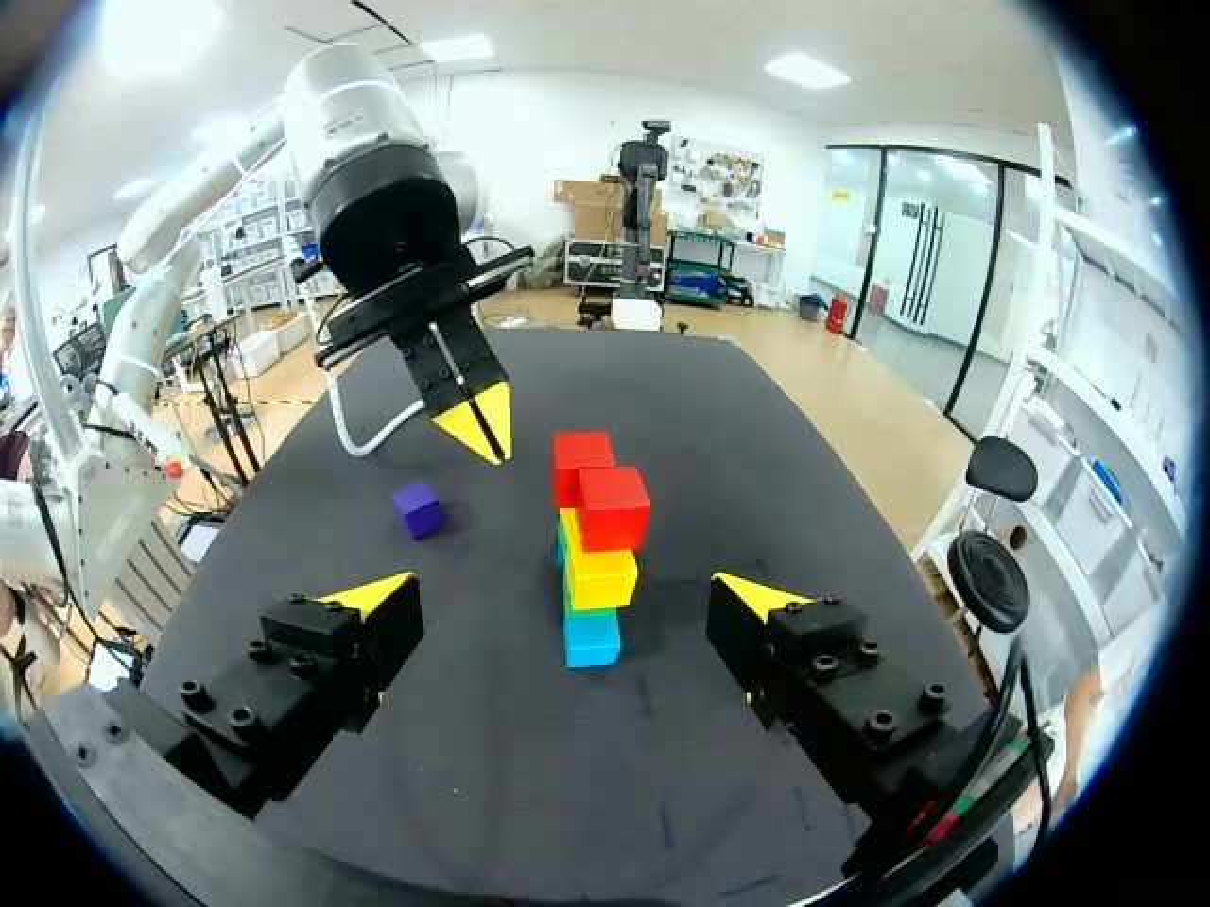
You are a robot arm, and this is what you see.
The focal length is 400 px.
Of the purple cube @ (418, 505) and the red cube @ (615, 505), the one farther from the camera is the purple cube.
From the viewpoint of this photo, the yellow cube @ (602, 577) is 0.182 m away.
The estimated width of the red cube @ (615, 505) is 0.033 m.
